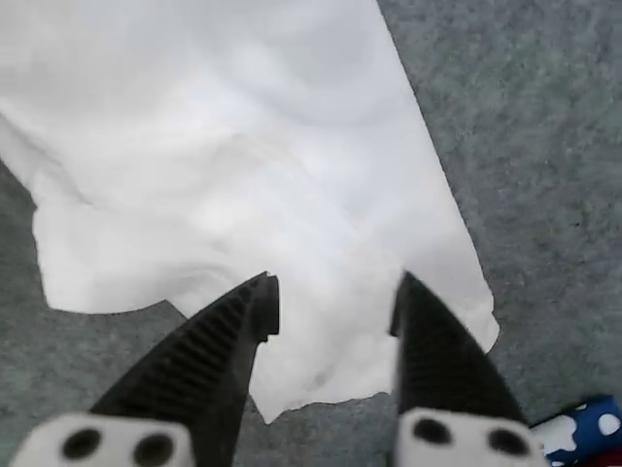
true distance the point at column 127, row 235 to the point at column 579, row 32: 19.7 centimeters
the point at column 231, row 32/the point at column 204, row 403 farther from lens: the point at column 231, row 32
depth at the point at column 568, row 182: 19.1 centimeters
